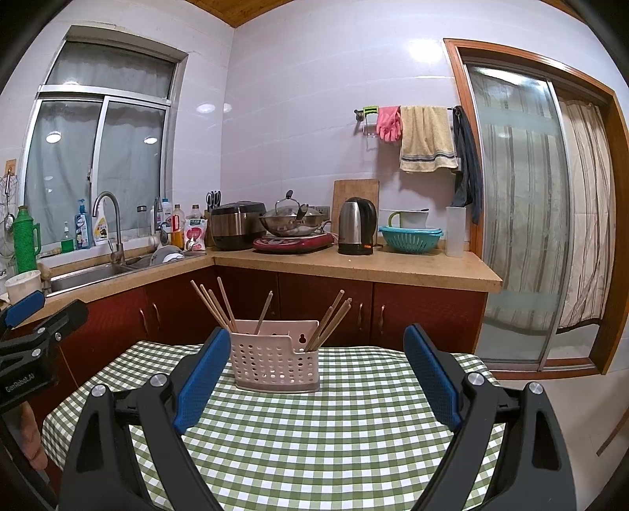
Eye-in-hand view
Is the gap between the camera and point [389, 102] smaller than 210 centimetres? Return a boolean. true
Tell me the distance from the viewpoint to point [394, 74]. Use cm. About 100.1 centimetres from the camera.
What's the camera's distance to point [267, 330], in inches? Close to 19.2 inches.
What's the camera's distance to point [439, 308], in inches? Somewhere near 26.1 inches.
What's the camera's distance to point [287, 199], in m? Somewhere near 1.010 metres.
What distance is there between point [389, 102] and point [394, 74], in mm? It comes to 207 millimetres.
